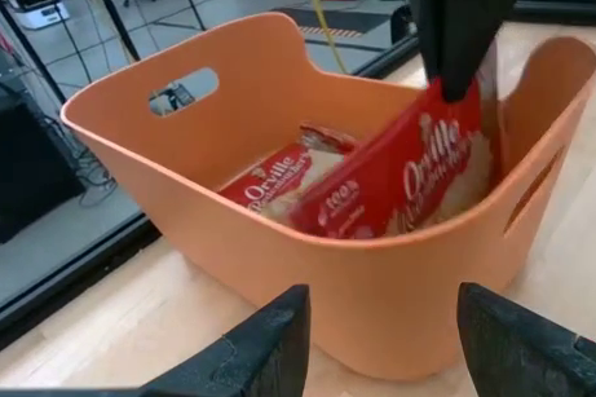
**Robot, is the basket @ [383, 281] under 0.05 m from your finger tips?**
yes

